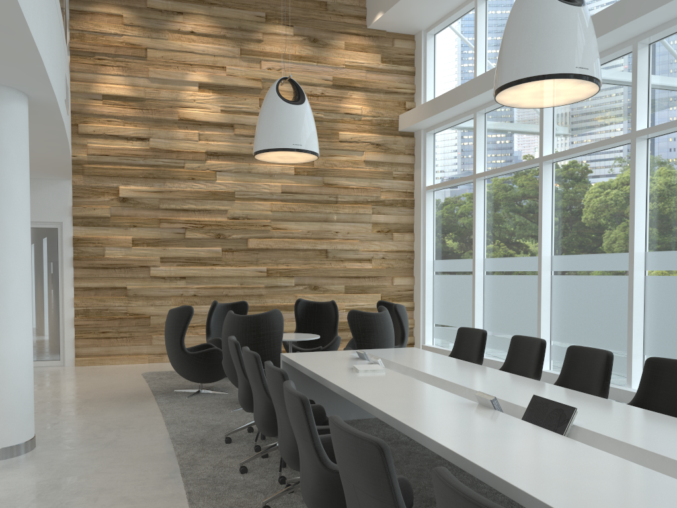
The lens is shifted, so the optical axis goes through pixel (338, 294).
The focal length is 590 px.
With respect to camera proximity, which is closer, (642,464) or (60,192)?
(642,464)

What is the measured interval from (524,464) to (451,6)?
960 cm

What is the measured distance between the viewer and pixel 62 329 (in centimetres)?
982

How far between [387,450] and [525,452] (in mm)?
937

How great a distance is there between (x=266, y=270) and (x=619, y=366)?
19.7 feet

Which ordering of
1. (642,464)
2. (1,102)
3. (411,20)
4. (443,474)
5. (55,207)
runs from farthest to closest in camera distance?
1. (411,20)
2. (55,207)
3. (1,102)
4. (642,464)
5. (443,474)

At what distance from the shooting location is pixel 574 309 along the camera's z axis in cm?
798

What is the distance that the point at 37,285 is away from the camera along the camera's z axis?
9.71 metres

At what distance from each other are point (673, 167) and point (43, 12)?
6.36m

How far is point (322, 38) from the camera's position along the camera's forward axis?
35.5 ft

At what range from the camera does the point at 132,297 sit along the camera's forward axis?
10.0 metres

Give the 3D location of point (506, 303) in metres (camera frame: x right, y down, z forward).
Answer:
(2.67, 0.15, 9.34)

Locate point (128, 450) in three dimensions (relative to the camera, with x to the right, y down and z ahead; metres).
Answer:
(-1.84, 1.37, 5.13)

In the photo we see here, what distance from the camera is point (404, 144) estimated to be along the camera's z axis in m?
11.3

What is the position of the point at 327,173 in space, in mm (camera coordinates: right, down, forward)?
(-203, -2247, 10894)

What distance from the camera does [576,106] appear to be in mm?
7910

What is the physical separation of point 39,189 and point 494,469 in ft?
30.7

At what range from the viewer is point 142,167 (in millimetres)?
9987

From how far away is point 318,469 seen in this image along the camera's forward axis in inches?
111

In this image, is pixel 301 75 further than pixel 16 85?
Yes

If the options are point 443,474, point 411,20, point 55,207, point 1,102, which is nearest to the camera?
point 443,474

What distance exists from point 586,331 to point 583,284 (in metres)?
0.63

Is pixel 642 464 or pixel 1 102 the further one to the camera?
pixel 1 102
